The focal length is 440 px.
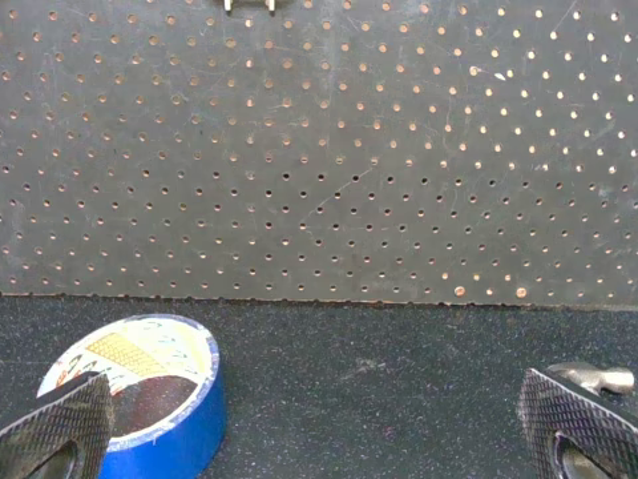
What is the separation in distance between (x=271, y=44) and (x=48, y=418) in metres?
0.268

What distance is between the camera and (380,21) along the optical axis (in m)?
0.284

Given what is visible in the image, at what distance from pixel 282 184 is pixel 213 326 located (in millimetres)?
120

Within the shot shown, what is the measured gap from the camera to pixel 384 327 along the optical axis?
1.098ft

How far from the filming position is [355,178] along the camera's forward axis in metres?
0.320

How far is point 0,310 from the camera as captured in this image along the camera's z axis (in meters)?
0.338

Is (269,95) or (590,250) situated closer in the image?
(269,95)

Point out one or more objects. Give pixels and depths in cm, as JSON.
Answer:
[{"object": "tape", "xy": [146, 386], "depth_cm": 27.8}]

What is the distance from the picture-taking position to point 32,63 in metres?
0.293

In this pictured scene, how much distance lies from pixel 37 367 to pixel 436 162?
31.0 centimetres

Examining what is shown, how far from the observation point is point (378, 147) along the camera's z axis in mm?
312

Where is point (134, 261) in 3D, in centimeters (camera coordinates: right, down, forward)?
(-14.6, 1.7, 34.3)

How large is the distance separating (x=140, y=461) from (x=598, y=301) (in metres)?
0.355

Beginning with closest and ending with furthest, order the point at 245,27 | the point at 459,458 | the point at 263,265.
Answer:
1. the point at 459,458
2. the point at 245,27
3. the point at 263,265

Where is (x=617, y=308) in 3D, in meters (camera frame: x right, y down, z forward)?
(0.248, 0.057, 0.360)

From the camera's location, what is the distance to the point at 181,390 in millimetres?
277

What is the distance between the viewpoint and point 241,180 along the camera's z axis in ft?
1.051

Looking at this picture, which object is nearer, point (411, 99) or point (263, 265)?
point (411, 99)
